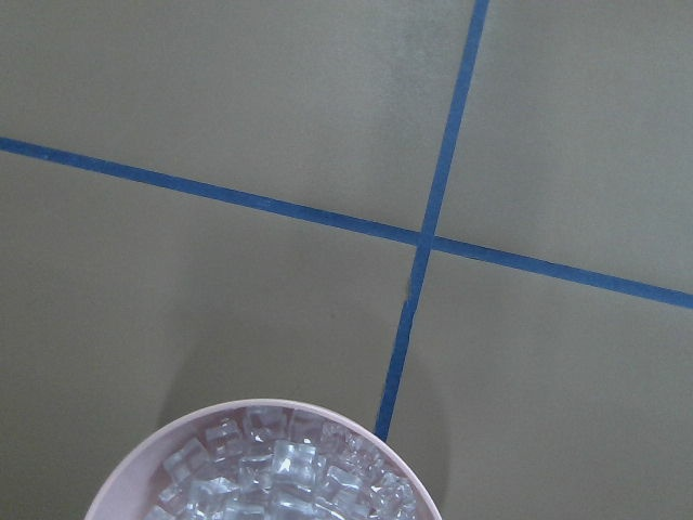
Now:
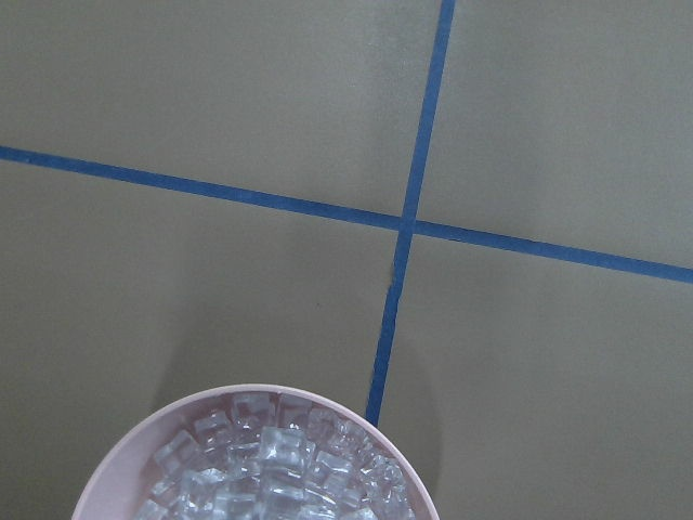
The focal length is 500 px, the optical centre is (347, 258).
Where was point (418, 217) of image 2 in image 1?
[437, 233]
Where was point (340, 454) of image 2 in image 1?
[350, 470]
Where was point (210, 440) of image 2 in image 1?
[220, 449]
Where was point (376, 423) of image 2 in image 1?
[385, 437]
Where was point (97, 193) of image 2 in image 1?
[115, 193]
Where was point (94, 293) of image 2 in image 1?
[108, 293]
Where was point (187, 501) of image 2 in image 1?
[196, 509]
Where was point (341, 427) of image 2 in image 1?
[352, 442]
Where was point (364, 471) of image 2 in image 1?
[374, 489]
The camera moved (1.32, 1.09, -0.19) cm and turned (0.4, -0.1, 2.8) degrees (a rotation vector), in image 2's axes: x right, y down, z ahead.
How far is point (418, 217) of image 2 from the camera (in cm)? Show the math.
Same point in image 1: (437, 233)
Lens distortion: small
Corrected for the turn = (437, 233) rotated by (-0.4, 0.1, -2.8) degrees = (437, 232)
Parallax in x = 437 − 418 = 19 px
Pixels from centre = 437 − 347 = 90 px
Depth = (focal length × move right − pixels from centre × move ahead) / parallax = (500 × 1.32 − 90 × (-0.19)) / 19 = (660 − (-17.1)) / 19 = 677.1 / 19 = 35.6 cm
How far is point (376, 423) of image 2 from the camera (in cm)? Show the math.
Same point in image 1: (385, 437)
Lens distortion: small
Corrected for the turn = (385, 437) rotated by (-0.4, 0.1, -2.8) degrees = (395, 439)
Parallax in x = 395 − 376 = 19 px
Pixels from centre = 395 − 347 = 48 px
Depth = (focal length × move right − pixels from centre × move ahead) / parallax = (500 × 1.32 − 48 × (-0.19)) / 19 = (660 − (-9.12)) / 19 = 669.12 / 19 = 35.2 cm
